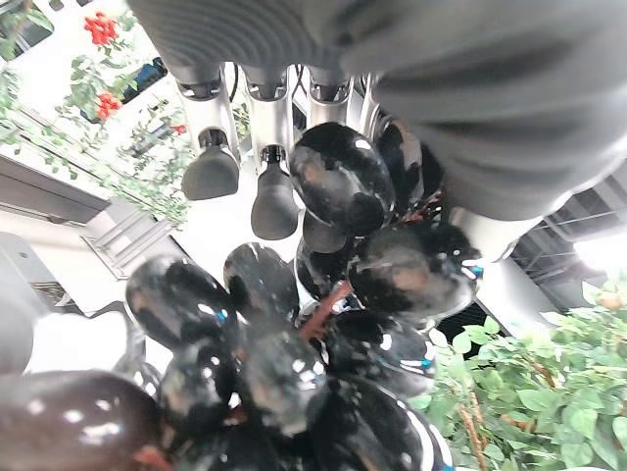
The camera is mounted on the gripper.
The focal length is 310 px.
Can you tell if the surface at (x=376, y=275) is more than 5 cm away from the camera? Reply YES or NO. YES
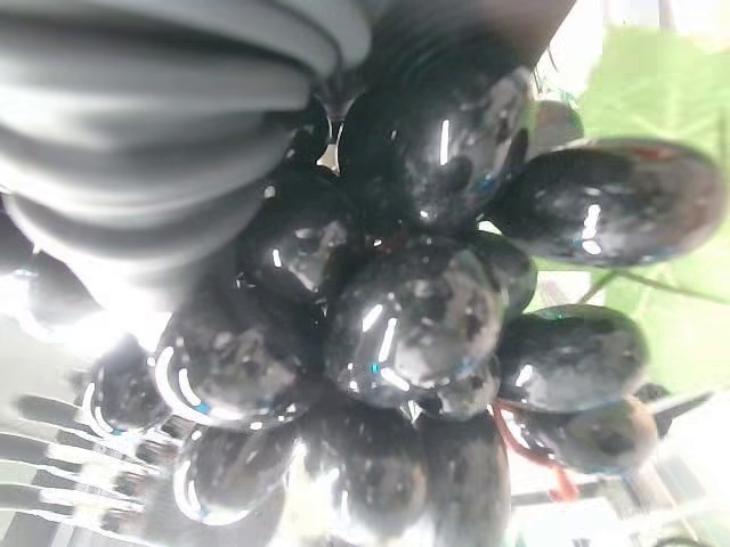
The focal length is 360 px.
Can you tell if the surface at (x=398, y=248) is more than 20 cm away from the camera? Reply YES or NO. NO
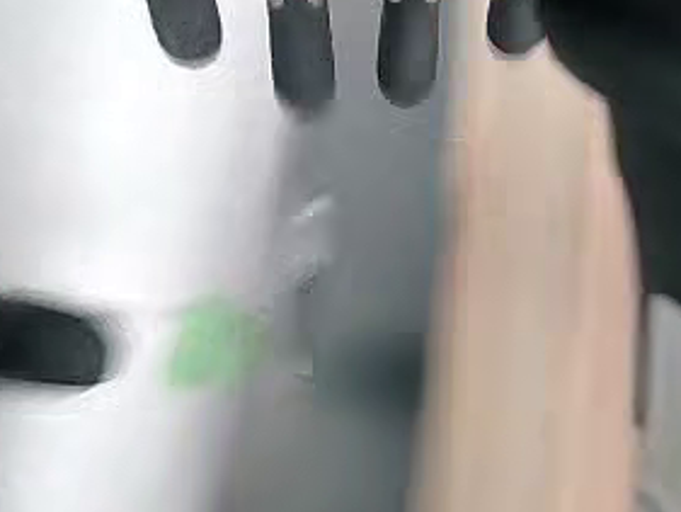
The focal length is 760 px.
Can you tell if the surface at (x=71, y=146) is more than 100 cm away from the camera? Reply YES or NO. NO
